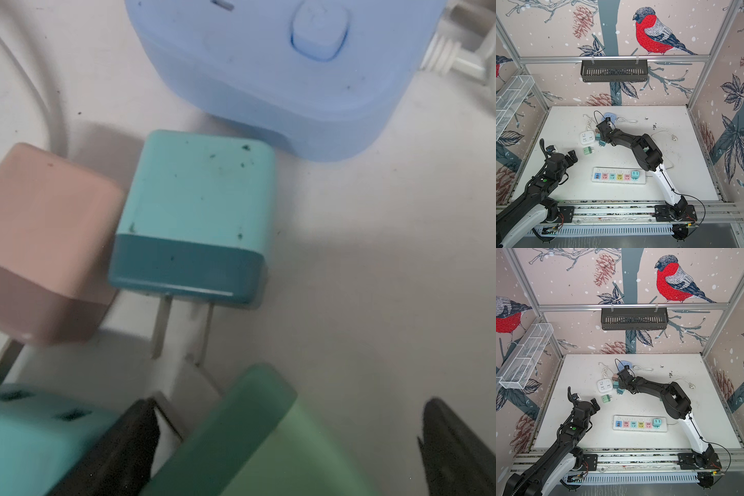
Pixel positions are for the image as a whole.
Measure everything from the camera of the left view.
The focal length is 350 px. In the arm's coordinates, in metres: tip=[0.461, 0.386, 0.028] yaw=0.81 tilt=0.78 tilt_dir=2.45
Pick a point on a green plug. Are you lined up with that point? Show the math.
Green plug: pixel (262, 460)
Spot straight below the gripper: (286, 415)
Error right in the picture ~ -0.004 m
Error up in the picture ~ -0.006 m
Picture right, in the arm's axes = (cos(yaw), sin(yaw)) = (cos(0.81), sin(0.81)) = (0.689, 0.724)
Picture up, in the arm's axes = (-sin(yaw), cos(yaw)) = (-0.724, 0.689)
Move = error right * picture right + error up * picture up = -0.004 * (0.689, 0.724) + (-0.006) * (-0.724, 0.689) = (0.002, -0.007) m
Target = tip + move = (0.461, 0.386) + (0.002, -0.007) = (0.463, 0.379) m
Length of the move = sqrt(0.002**2 + (-0.007)**2) = 0.007 m
Lined up (within 0.02 m)? 0.007 < 0.02, so yes
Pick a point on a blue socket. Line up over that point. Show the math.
Blue socket: pixel (294, 23)
Spot straight below the gripper: (286, 415)
Error right in the picture ~ 0.005 m
Error up in the picture ~ 0.104 m
Picture right, in the arm's axes = (cos(yaw), sin(yaw)) = (cos(0.81), sin(0.81)) = (0.689, 0.724)
Picture up, in the arm's axes = (-sin(yaw), cos(yaw)) = (-0.724, 0.689)
Move = error right * picture right + error up * picture up = 0.005 * (0.689, 0.724) + 0.104 * (-0.724, 0.689) = (-0.072, 0.075) m
Target = tip + move = (0.461, 0.386) + (-0.072, 0.075) = (0.389, 0.461) m
Length of the move = sqrt((-0.072)**2 + 0.075**2) = 0.104 m
Lined up already (within 0.02 m)? 0.104 >= 0.02, so no
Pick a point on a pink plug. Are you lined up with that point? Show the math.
Pink plug: pixel (28, 236)
Spot straight below the gripper: (286, 415)
Error right in the picture ~ -0.070 m
Error up in the picture ~ 0.044 m
Picture right, in the arm's axes = (cos(yaw), sin(yaw)) = (cos(0.81), sin(0.81)) = (0.689, 0.724)
Picture up, in the arm's axes = (-sin(yaw), cos(yaw)) = (-0.724, 0.689)
Move = error right * picture right + error up * picture up = -0.070 * (0.689, 0.724) + 0.044 * (-0.724, 0.689) = (-0.080, -0.020) m
Target = tip + move = (0.461, 0.386) + (-0.080, -0.020) = (0.381, 0.366) m
Length of the move = sqrt((-0.080)**2 + (-0.020)**2) = 0.082 m
Lined up (within 0.02 m)? 0.082 >= 0.02, so no
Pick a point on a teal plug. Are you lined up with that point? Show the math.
Teal plug: pixel (196, 214)
Spot straight below the gripper: (286, 415)
Error right in the picture ~ -0.024 m
Error up in the picture ~ 0.049 m
Picture right, in the arm's axes = (cos(yaw), sin(yaw)) = (cos(0.81), sin(0.81)) = (0.689, 0.724)
Picture up, in the arm's axes = (-sin(yaw), cos(yaw)) = (-0.724, 0.689)
Move = error right * picture right + error up * picture up = -0.024 * (0.689, 0.724) + 0.049 * (-0.724, 0.689) = (-0.052, 0.016) m
Target = tip + move = (0.461, 0.386) + (-0.052, 0.016) = (0.409, 0.402) m
Length of the move = sqrt((-0.052)**2 + 0.016**2) = 0.054 m
Lined up (within 0.02 m)? 0.054 >= 0.02, so no
